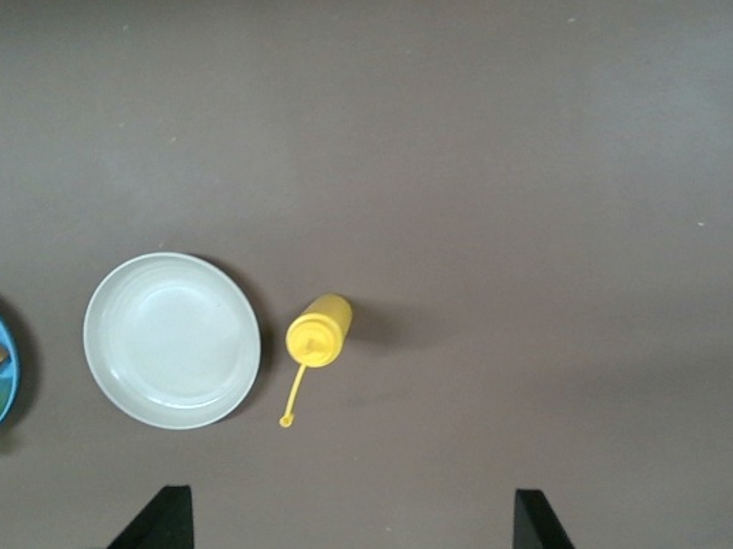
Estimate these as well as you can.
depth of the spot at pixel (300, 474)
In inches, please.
25.1 inches.

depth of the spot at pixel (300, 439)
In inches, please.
24.9 inches.

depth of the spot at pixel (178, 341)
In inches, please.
24.7 inches.

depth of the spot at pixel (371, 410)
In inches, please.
24.4 inches.

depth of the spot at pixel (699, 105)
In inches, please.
21.7 inches.

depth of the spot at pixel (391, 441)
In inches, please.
24.5 inches.

